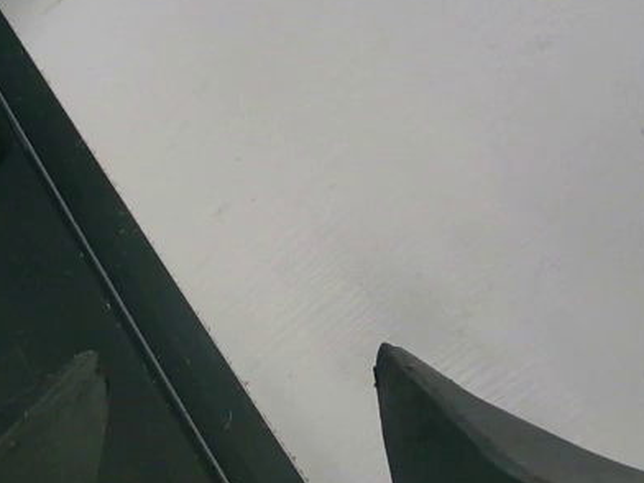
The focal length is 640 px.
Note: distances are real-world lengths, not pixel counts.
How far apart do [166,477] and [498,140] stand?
0.774 ft

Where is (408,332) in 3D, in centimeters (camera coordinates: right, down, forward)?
(4.0, 4.4, 31.0)

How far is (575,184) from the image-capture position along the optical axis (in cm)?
31.5

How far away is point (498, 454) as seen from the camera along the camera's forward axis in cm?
8.6

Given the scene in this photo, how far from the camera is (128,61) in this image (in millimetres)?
414

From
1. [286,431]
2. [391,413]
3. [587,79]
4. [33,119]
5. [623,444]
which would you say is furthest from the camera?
[33,119]

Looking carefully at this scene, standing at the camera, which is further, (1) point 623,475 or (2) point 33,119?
(2) point 33,119

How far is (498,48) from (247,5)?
0.506ft

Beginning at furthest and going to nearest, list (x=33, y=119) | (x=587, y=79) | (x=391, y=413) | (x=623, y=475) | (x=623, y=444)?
(x=33, y=119) > (x=587, y=79) > (x=623, y=444) > (x=391, y=413) > (x=623, y=475)

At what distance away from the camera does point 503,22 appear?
0.354 m

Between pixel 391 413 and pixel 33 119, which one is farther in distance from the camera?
pixel 33 119

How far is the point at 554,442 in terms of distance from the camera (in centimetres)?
9.3

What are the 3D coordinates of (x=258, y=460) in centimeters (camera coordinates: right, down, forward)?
(-3.1, 10.8, 30.7)

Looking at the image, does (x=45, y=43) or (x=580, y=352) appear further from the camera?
(x=45, y=43)

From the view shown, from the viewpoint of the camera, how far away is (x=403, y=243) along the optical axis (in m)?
0.325

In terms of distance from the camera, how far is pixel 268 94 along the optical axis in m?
0.377

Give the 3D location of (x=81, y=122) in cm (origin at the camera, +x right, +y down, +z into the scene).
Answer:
(-15.7, -7.8, 40.8)

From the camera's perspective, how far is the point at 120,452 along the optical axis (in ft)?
1.046

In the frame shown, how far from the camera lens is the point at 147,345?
1.129ft

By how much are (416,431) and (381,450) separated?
189mm

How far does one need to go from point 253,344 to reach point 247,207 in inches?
3.03

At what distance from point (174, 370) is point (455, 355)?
0.477 feet

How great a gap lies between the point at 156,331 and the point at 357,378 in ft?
0.380
